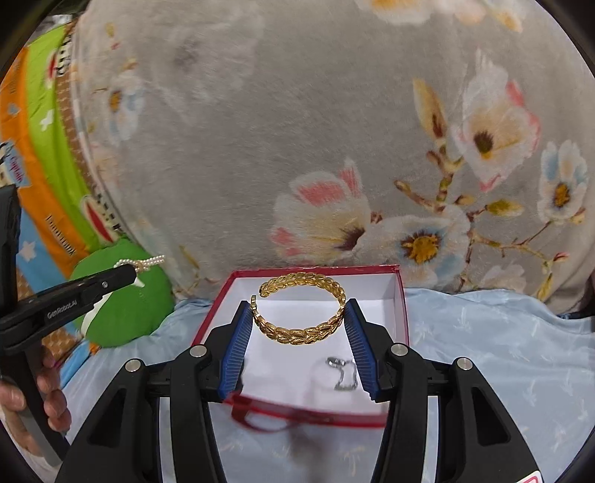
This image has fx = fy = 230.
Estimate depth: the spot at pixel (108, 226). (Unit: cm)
about 52.1 centimeters
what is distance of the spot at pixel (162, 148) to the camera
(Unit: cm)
about 33.8 centimeters
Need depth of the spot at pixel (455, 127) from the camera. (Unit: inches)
about 8.6 inches
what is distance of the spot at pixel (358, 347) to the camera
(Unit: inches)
about 3.6 inches
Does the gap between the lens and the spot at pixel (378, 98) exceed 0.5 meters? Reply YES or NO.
NO
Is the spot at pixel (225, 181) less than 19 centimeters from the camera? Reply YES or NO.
NO
